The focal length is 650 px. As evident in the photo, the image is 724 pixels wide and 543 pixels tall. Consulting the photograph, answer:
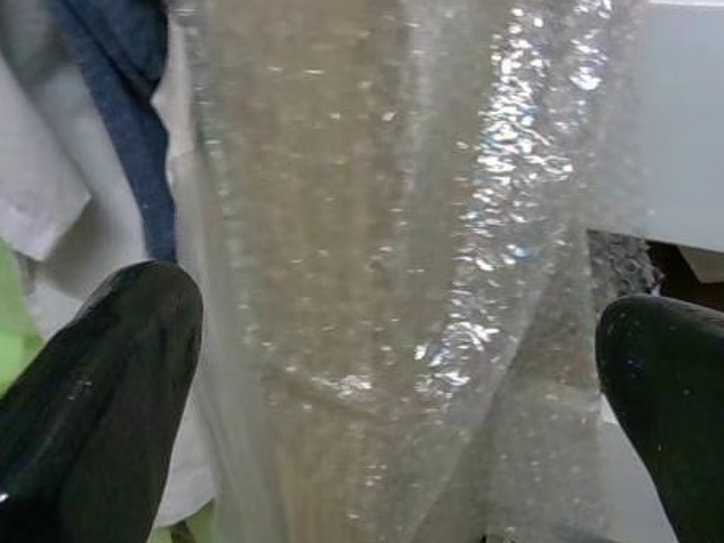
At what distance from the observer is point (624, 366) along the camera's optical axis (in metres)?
0.10

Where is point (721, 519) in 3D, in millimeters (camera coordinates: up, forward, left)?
(-28, 73, -41)

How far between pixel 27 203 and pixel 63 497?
40.4 cm

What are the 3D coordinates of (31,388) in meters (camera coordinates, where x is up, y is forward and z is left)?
(-0.012, 0.065, 0.033)

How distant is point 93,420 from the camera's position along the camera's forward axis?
64 mm

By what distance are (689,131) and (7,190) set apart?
409 mm

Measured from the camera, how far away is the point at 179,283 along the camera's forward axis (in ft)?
0.31

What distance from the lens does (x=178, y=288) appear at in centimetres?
9.3

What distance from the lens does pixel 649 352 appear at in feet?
0.29

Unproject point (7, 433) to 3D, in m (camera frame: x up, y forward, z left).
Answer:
(-0.015, 0.060, 0.033)

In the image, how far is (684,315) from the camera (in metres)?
0.08

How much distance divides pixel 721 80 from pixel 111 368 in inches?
13.91

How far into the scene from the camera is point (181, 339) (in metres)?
0.09

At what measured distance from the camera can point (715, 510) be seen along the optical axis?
0.243 ft

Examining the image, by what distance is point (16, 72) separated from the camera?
0.40 meters

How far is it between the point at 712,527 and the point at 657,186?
0.33 metres
